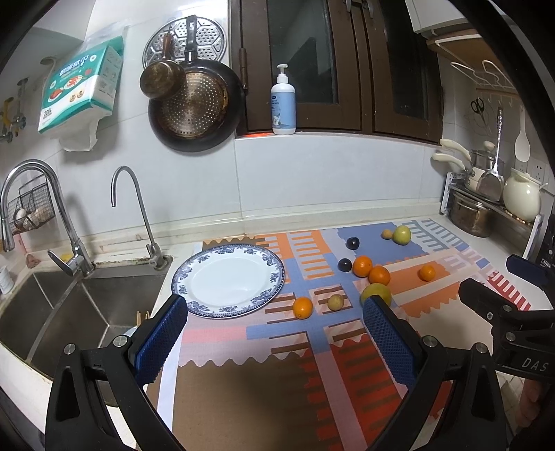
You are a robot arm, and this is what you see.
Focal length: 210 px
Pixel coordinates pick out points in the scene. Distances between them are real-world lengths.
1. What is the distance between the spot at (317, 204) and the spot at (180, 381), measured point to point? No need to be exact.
51 cm.
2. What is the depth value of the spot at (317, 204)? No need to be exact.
57 cm.
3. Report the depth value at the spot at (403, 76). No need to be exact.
47 cm.
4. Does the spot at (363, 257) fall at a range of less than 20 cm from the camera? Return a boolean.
False
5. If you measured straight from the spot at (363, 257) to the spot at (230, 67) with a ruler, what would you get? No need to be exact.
53 cm.
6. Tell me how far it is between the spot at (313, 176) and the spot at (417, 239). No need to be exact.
33 cm.
